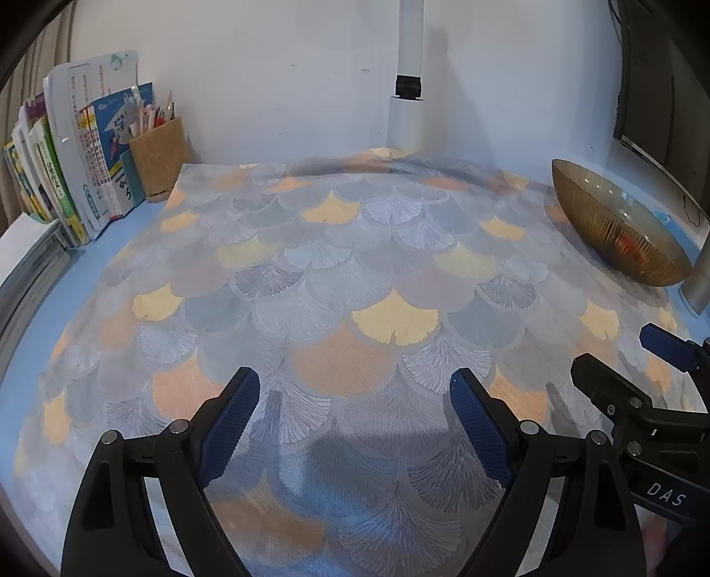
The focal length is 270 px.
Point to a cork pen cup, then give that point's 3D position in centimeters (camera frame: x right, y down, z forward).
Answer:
(158, 160), at (-29.0, -20.5, 29.4)

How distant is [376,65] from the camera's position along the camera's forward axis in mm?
282

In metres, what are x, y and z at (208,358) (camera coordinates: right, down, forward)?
(-0.088, 0.038, 0.149)

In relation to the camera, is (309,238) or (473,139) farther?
(473,139)

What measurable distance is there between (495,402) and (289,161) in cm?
34.2

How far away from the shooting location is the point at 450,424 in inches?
4.86

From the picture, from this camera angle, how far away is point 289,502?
96mm

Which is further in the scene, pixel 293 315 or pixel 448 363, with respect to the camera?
pixel 293 315

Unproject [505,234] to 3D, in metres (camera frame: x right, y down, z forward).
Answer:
(0.163, -0.067, 0.252)

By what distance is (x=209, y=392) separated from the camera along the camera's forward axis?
0.439 ft

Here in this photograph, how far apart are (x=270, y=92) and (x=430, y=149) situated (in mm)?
264

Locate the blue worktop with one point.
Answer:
(49, 302)

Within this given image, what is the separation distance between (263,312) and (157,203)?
33.1cm

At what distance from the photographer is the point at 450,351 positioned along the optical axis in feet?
0.51

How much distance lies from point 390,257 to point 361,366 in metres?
0.10

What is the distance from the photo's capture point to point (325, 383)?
0.14 metres

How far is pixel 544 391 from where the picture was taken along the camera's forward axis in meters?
0.13

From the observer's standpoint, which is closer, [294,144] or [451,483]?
[451,483]

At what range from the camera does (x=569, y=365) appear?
0.14m
